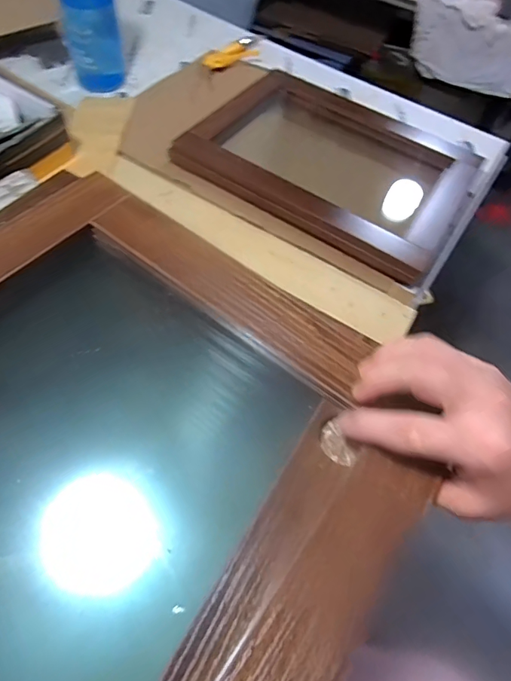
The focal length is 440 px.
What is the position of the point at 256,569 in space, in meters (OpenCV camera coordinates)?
(0.000, 0.120, 0.244)

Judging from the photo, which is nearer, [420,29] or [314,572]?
[314,572]

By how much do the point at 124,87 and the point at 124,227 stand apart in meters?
0.734

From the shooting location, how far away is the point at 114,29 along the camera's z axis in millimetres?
810

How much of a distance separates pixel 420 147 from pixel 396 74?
3.543ft

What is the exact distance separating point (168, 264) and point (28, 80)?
858mm

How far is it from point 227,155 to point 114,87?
13.78 inches

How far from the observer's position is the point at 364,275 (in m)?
0.682

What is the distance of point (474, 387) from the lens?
0.798 feet

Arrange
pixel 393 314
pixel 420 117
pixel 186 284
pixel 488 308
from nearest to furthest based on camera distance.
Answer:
pixel 186 284 < pixel 393 314 < pixel 420 117 < pixel 488 308

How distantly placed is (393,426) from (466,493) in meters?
0.062

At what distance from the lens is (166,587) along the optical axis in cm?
83.1

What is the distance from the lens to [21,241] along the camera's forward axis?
0.324 meters

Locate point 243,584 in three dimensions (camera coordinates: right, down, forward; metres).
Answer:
(-0.007, 0.126, 0.240)

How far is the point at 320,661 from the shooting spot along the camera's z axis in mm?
215

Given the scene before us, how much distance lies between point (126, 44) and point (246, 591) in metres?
1.167

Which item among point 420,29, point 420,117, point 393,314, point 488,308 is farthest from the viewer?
point 488,308

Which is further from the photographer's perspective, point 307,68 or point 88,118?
point 307,68

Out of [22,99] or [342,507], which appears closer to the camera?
[342,507]

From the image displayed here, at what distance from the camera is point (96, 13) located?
2.550ft

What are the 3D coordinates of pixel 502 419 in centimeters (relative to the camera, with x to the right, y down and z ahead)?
(12.9, 4.0, 23.8)

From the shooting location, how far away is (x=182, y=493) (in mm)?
847

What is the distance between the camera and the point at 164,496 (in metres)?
0.840
